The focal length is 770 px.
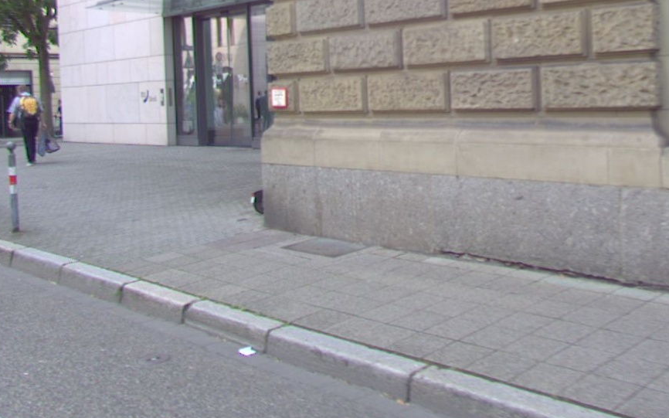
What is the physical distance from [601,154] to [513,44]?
3.78 ft

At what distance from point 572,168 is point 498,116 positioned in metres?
0.85

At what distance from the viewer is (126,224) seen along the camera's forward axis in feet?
30.7

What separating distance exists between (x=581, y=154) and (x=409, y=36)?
2.05m

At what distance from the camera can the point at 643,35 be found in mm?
4927

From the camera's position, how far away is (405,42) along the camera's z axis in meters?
6.73

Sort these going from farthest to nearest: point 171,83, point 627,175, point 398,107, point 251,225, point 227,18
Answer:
point 171,83 > point 227,18 > point 251,225 > point 398,107 > point 627,175

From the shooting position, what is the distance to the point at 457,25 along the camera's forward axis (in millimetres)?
6166

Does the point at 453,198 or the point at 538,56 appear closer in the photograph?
the point at 538,56

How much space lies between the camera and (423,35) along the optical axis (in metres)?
6.49

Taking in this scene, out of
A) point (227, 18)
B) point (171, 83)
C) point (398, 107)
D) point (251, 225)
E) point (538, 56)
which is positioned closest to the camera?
point (538, 56)

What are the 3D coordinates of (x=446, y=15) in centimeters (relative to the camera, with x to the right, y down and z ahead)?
(94, -158, 631)

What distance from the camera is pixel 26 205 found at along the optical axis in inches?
458

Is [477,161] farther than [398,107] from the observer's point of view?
No

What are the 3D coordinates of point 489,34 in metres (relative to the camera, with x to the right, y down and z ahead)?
(1.24, -1.35, 5.96)

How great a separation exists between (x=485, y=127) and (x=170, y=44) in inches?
638

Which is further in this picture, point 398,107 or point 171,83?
point 171,83

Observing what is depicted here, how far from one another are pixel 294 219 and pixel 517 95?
3.07 m

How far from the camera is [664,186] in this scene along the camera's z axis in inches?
193

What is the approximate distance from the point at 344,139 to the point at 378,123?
0.44 metres

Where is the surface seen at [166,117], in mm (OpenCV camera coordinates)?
(-4355, -2377, 21092)

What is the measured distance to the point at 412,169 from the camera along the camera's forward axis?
263 inches

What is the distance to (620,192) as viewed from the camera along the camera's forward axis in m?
5.16
